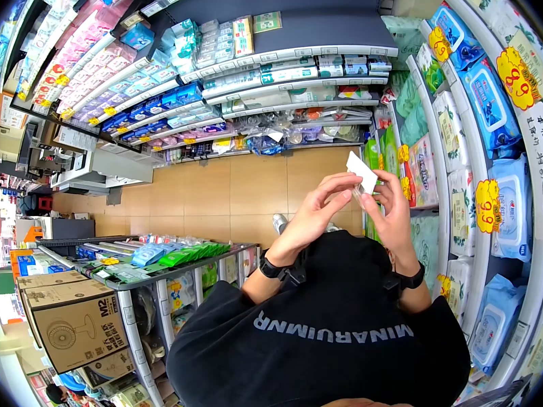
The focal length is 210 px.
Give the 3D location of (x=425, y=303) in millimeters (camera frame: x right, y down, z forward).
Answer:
(323, 210, 314)

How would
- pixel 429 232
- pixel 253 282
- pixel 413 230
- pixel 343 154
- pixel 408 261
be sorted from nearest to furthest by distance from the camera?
pixel 408 261, pixel 253 282, pixel 429 232, pixel 413 230, pixel 343 154

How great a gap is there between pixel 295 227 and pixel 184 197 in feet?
5.763

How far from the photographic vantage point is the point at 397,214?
29.4 centimetres

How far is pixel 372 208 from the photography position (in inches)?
12.04

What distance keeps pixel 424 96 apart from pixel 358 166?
40.2 centimetres

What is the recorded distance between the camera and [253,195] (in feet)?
5.571

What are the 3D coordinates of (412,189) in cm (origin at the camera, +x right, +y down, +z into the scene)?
(54.6, -5.5, 68.0)

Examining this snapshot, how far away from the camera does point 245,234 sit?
5.625 feet

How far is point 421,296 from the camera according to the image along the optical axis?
320 millimetres

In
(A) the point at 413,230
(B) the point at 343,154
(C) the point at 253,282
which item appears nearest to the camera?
(C) the point at 253,282

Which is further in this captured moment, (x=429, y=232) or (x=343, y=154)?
(x=343, y=154)

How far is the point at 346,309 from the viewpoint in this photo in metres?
0.330

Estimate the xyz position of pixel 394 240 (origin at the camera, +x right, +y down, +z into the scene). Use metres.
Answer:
(0.203, 0.060, 0.299)

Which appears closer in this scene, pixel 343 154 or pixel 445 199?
pixel 445 199

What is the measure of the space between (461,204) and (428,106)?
0.299m

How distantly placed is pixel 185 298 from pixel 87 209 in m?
2.697

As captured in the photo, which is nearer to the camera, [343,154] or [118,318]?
[118,318]

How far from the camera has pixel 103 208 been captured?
2.220m

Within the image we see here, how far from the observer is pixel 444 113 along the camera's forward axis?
37.1 centimetres

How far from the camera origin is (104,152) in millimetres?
1402

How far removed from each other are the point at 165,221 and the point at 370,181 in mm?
2031

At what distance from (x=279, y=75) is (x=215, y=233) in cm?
137.2
